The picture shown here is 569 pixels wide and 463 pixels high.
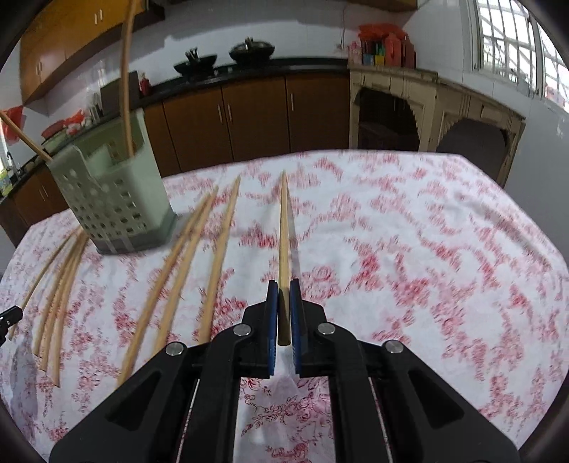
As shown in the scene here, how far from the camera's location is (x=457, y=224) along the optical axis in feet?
0.715

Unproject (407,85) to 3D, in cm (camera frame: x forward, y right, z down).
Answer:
(58.9, 46.1, -54.4)

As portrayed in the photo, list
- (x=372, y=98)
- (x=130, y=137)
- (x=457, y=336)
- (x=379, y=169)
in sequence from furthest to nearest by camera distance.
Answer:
(x=372, y=98), (x=379, y=169), (x=130, y=137), (x=457, y=336)

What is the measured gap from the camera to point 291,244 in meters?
0.214

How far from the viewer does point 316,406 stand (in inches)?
4.16

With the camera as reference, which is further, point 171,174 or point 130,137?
point 171,174

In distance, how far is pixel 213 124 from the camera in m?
1.179

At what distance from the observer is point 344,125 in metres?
1.307

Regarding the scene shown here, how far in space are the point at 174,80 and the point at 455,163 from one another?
74.83 inches

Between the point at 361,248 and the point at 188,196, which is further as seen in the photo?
the point at 188,196

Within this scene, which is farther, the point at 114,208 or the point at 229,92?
the point at 229,92

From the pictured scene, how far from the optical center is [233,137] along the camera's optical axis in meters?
1.261

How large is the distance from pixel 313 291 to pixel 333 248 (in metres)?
0.052

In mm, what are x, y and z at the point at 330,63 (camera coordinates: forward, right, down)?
(1417, 385, -1400)

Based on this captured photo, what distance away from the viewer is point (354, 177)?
0.306 metres

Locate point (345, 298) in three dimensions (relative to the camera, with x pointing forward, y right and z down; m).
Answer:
(0.165, 0.049, 0.053)

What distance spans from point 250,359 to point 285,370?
77mm

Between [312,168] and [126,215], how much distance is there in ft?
0.862

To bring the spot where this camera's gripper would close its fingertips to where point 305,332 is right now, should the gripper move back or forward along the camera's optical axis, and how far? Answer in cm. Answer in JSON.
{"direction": "back", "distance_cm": 5.0}

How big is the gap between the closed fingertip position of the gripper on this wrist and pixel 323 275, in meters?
0.063

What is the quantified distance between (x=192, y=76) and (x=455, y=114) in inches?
58.79

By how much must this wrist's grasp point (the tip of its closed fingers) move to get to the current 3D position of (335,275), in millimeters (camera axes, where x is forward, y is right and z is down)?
(53, 43, 1)

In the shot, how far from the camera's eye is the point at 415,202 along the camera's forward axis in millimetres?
255

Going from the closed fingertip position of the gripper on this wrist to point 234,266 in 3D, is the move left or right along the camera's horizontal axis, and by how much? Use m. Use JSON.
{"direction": "left", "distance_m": 0.047}

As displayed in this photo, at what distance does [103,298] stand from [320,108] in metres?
1.405

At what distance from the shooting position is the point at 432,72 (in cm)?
104.5

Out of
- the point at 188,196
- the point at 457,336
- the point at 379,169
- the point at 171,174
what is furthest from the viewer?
the point at 171,174
